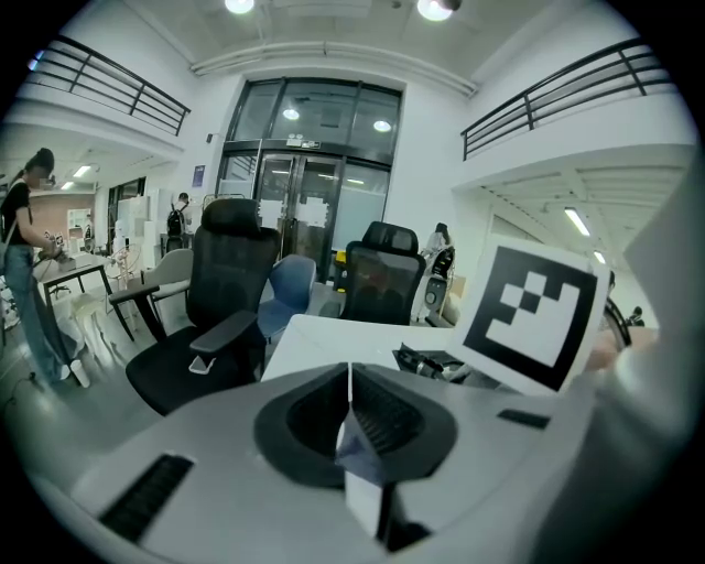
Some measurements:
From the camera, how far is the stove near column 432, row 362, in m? 0.25 metres
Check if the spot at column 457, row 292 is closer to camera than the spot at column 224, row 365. No
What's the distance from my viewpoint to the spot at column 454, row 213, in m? 2.86 metres
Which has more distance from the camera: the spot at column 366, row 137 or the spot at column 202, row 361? The spot at column 366, row 137
